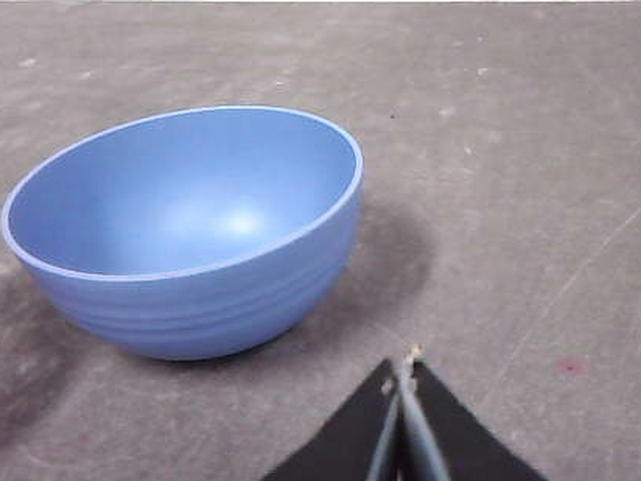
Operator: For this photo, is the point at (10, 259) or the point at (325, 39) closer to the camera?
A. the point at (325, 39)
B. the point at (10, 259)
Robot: B. the point at (10, 259)
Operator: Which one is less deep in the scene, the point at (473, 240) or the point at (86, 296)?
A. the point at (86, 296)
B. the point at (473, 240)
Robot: A. the point at (86, 296)
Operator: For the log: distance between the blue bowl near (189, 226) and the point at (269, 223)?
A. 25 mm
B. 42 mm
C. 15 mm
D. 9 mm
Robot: B. 42 mm
